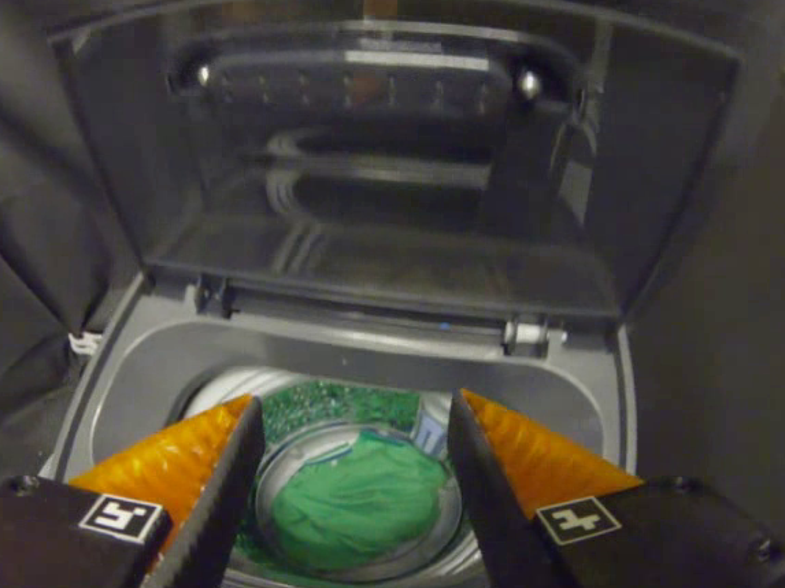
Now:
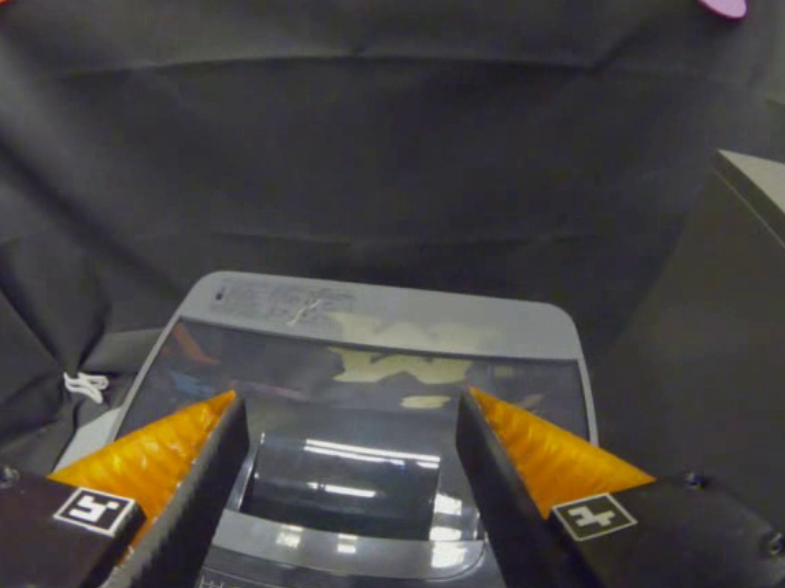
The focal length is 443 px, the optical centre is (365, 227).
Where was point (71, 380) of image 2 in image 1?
[77, 340]
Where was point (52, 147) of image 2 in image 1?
[40, 99]
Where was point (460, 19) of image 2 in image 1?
out of view
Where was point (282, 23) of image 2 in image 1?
out of view
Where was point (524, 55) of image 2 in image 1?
out of view
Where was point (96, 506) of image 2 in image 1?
on the gripper
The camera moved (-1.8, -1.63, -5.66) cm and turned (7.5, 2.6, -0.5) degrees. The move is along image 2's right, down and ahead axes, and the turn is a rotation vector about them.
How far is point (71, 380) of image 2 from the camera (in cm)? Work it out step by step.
Same point in image 1: (77, 340)
Lens distortion: too large to triangulate
Depth ≈ 100.3 cm
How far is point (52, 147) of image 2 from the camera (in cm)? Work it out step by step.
Same point in image 1: (40, 99)
Lens distortion: too large to triangulate
Depth ≈ 59.4 cm
